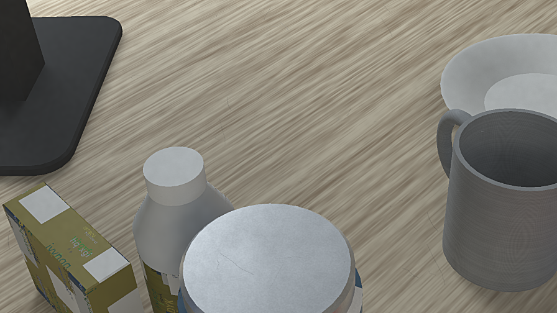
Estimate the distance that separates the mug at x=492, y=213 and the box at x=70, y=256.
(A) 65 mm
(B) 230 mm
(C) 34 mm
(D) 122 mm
B
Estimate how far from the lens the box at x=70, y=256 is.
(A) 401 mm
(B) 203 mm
A
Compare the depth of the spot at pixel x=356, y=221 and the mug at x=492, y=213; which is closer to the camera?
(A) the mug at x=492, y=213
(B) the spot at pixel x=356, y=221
A
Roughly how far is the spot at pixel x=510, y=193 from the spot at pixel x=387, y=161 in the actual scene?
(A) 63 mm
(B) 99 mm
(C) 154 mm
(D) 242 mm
C
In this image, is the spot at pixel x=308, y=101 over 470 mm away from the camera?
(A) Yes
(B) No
A
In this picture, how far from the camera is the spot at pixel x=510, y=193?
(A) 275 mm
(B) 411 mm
B
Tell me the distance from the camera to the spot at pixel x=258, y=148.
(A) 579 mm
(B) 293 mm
A
